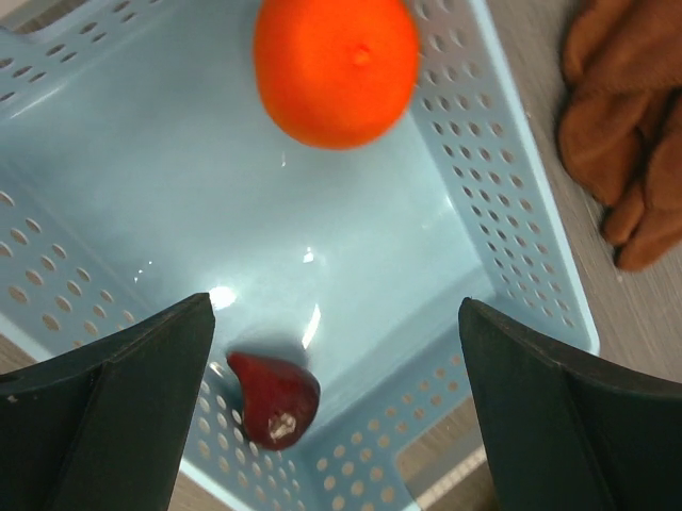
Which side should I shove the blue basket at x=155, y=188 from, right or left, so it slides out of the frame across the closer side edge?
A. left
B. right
B.
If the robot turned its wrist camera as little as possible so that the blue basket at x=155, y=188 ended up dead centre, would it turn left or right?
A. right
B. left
B.
